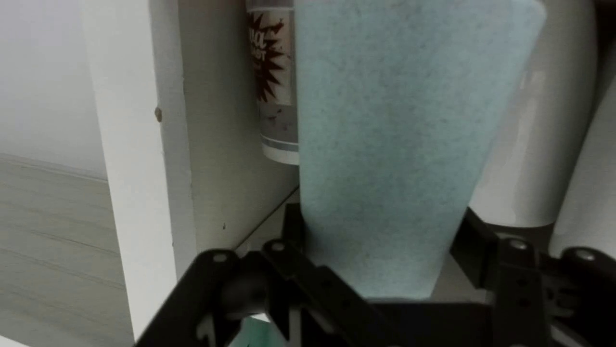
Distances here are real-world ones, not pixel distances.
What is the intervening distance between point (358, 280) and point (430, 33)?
0.315ft

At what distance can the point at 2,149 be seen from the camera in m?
0.693

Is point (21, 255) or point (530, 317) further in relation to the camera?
point (21, 255)

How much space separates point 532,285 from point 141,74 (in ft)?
0.558

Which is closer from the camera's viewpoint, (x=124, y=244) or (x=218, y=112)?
(x=124, y=244)

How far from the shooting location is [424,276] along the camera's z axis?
0.144 metres

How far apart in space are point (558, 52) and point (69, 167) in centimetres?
74.2

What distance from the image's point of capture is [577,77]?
0.219 metres

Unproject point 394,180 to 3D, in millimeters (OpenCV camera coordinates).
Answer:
(28, 2, 116)

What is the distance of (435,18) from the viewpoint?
0.089 meters

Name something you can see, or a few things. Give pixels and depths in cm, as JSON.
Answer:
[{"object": "white vessel", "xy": [530, 168], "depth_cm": 23.0}, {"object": "cup", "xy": [394, 144], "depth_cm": 10.9}, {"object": "printed vessel", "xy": [277, 97], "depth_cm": 23.0}]

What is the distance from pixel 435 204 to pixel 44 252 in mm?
477

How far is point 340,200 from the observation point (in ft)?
0.413

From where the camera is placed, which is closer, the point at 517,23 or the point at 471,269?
the point at 517,23

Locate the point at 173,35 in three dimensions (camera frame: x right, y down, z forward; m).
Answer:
(-0.065, -0.066, 0.167)

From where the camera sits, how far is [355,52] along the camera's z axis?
0.098 m

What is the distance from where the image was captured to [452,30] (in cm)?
9.0

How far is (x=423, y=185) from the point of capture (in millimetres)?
117
